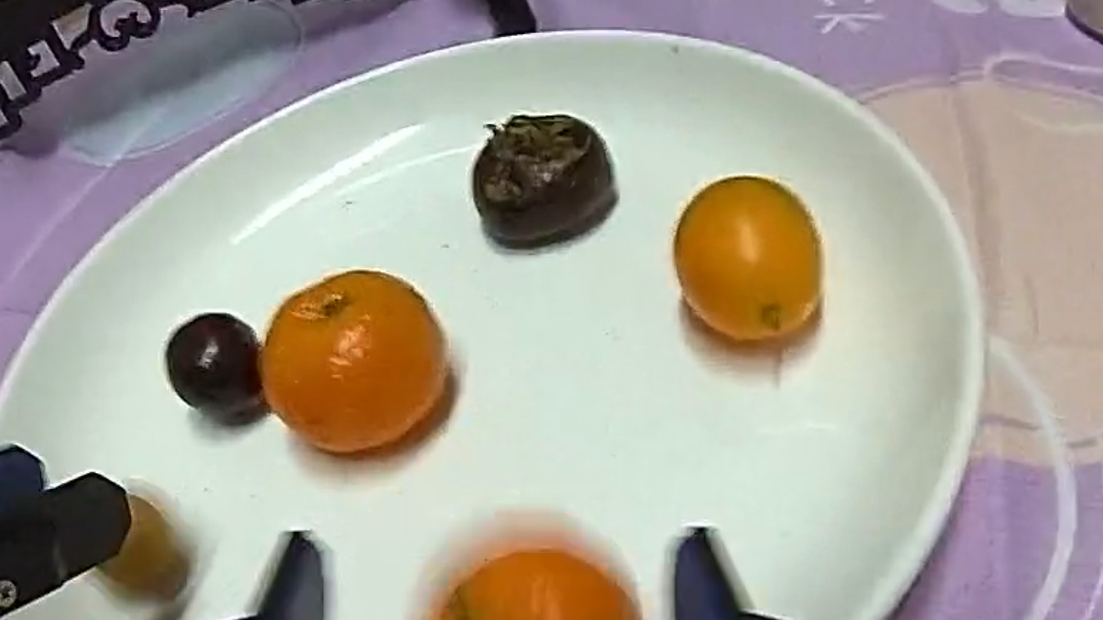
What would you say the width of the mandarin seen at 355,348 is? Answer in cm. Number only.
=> 4.6
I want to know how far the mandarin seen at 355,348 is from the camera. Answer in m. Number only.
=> 0.198
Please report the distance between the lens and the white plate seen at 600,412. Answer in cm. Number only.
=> 20.7
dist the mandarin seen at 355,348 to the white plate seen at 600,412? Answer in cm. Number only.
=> 5.9
